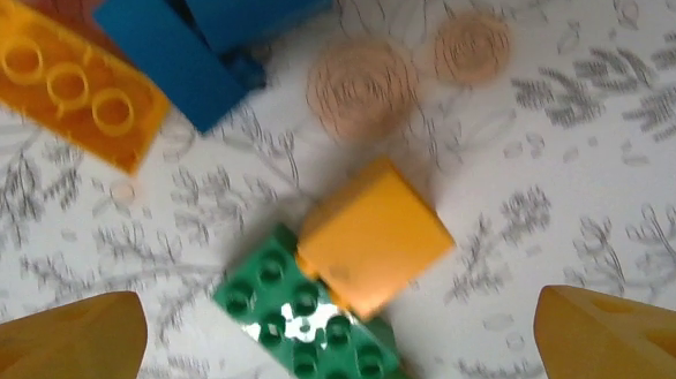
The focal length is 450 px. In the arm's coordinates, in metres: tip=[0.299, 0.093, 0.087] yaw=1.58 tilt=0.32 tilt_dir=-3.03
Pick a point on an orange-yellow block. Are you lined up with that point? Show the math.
Orange-yellow block: pixel (373, 233)
Where the gripper would land: (343, 240)
Offset right in the image ≈ 0.009 m
Offset up in the image ≈ 0.002 m
Image right, in the arm's axes = (cos(yaw), sin(yaw)) = (cos(1.58), sin(1.58)) = (-0.009, 1.000)
Image up, in the arm's axes = (-sin(yaw), cos(yaw)) = (-1.000, -0.009)
Move = offset right × image right + offset up × image up = 0.009 × (-0.009, 1.000) + 0.002 × (-1.000, -0.009) = (-0.002, 0.009) m
Target = tip + move = (0.299, 0.093) + (-0.002, 0.009) = (0.297, 0.102) m
Length of the move = √((-0.002)² + 0.009²) = 0.009 m
Lined up (within 0.02 m)? 0.009 < 0.02, so yes
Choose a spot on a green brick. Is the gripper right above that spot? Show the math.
Green brick: pixel (310, 331)
Where the gripper would land: (343, 240)
Offset right in the image ≈ -0.012 m
Offset up in the image ≈ -0.037 m
Image right, in the arm's axes = (cos(yaw), sin(yaw)) = (cos(1.58), sin(1.58)) = (-0.009, 1.000)
Image up, in the arm's axes = (-sin(yaw), cos(yaw)) = (-1.000, -0.009)
Move = offset right × image right + offset up × image up = -0.012 × (-0.009, 1.000) + (-0.037) × (-1.000, -0.009) = (0.037, -0.012) m
Target = tip + move = (0.299, 0.093) + (0.037, -0.012) = (0.336, 0.081) m
Length of the move = √(0.037² + (-0.012)²) = 0.039 m
Lined up (within 0.02 m)? 0.039 ≥ 0.02, so no
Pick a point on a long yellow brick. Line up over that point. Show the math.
Long yellow brick: pixel (61, 76)
Where the gripper would land: (343, 240)
Offset right in the image ≈ -0.091 m
Offset up in the image ≈ 0.051 m
Image right, in the arm's axes = (cos(yaw), sin(yaw)) = (cos(1.58), sin(1.58)) = (-0.009, 1.000)
Image up, in the arm's axes = (-sin(yaw), cos(yaw)) = (-1.000, -0.009)
Move = offset right × image right + offset up × image up = -0.091 × (-0.009, 1.000) + 0.051 × (-1.000, -0.009) = (-0.050, -0.091) m
Target = tip + move = (0.299, 0.093) + (-0.050, -0.091) = (0.249, 0.002) m
Length of the move = √((-0.050)² + (-0.091)²) = 0.104 m
Lined up to begin with (within 0.02 m)? 0.104 ≥ 0.02, so no
